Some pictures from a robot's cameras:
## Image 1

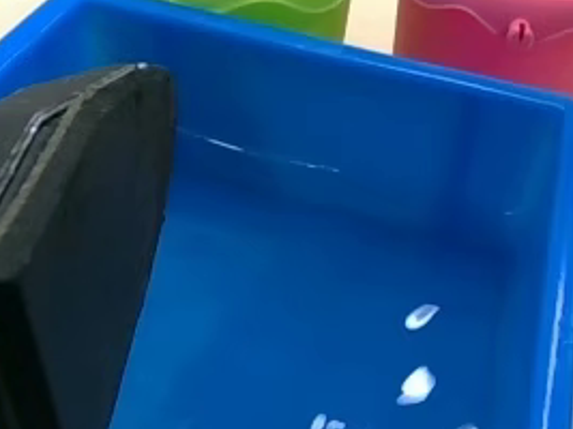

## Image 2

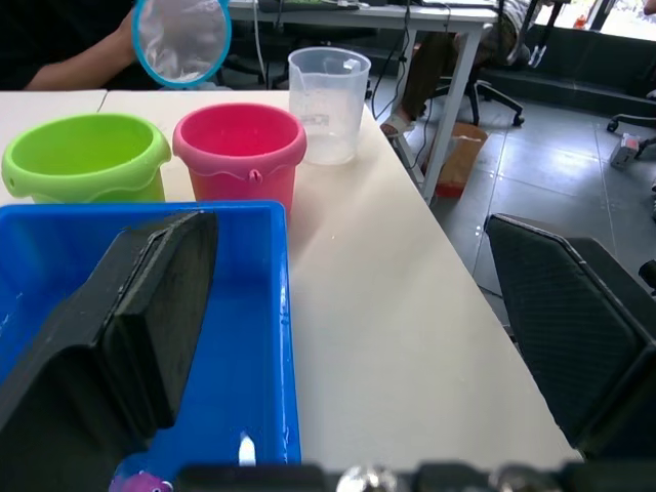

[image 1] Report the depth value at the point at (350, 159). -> 12.1 inches
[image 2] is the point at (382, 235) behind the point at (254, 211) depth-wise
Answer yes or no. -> yes
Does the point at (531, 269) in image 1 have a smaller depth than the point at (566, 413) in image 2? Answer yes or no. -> no
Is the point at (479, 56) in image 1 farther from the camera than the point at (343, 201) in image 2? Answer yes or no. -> no
